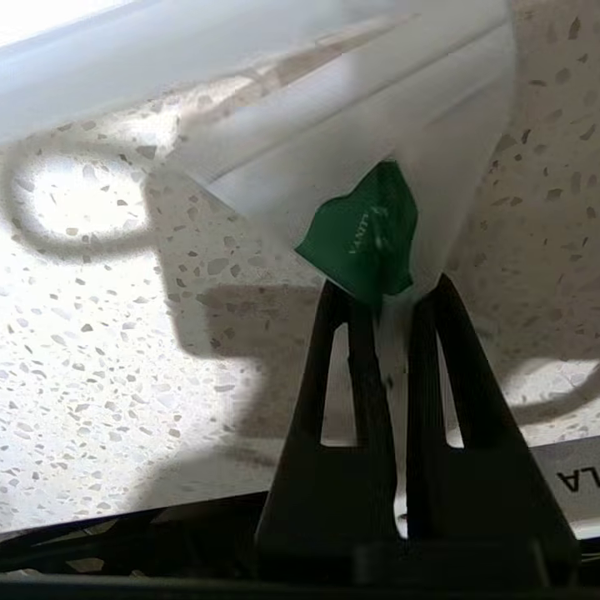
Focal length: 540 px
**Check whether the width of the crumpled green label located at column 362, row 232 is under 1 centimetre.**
no

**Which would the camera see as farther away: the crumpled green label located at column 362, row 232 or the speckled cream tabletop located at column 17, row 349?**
the speckled cream tabletop

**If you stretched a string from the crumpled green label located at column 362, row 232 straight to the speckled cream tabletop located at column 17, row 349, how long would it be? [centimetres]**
9.9 centimetres

